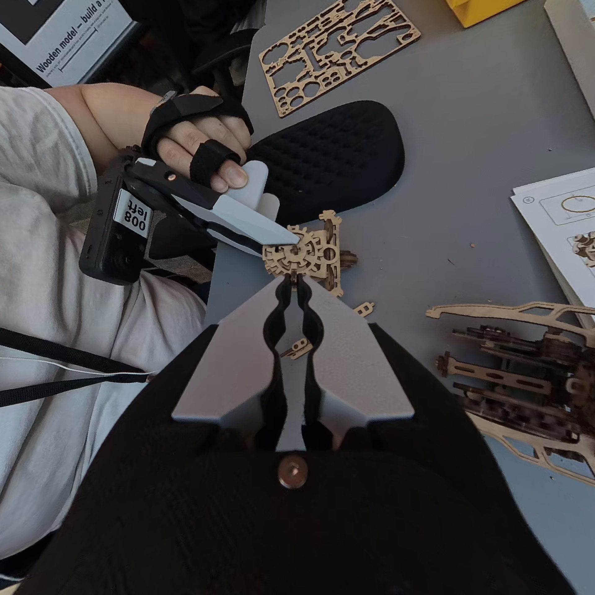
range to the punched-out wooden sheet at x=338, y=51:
0.328 meters
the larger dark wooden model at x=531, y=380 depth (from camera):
0.142 meters
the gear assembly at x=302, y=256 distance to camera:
0.184 meters
